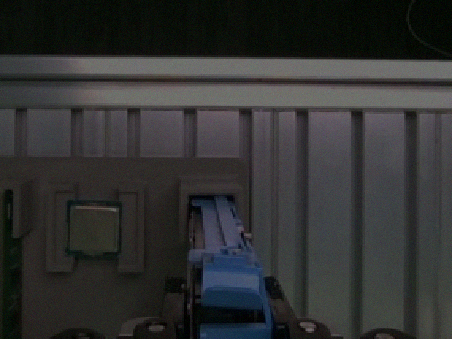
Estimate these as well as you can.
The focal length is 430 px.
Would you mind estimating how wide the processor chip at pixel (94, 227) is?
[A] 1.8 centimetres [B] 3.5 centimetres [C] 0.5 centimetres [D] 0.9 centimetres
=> B
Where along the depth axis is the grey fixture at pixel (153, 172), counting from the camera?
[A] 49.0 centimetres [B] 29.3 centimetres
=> B
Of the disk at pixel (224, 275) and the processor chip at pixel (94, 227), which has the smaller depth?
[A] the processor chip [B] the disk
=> B
